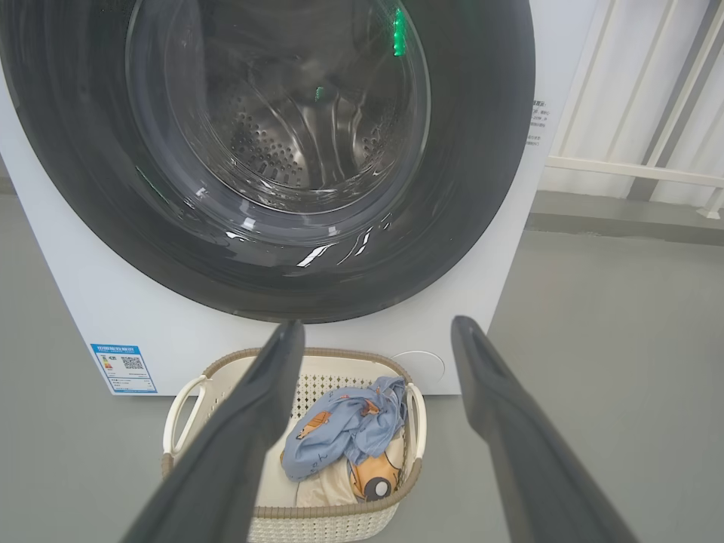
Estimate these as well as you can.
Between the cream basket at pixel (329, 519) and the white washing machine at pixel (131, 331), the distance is 13.8 inches.
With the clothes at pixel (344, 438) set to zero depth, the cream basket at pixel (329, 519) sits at -2.4 inches.
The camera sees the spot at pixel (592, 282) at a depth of 37.4 inches.
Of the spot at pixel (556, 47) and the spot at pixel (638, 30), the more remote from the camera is the spot at pixel (638, 30).
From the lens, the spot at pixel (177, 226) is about 16.1 inches away.
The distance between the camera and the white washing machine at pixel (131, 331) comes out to 20.4 inches.
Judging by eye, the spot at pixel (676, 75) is 41.6 inches from the camera.
